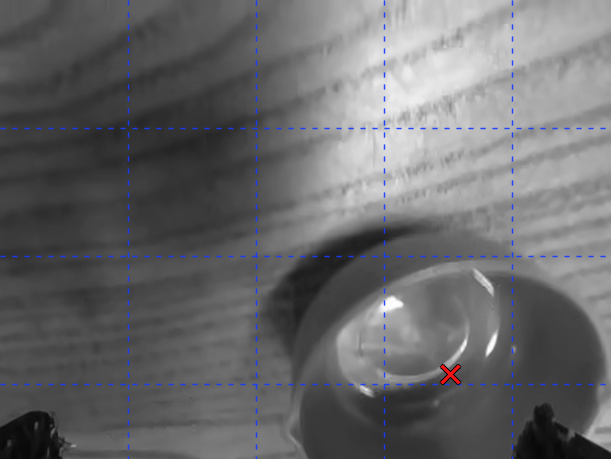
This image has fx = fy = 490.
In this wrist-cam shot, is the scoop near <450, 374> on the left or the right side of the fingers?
Right.
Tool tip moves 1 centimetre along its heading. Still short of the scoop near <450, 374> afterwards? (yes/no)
Yes.
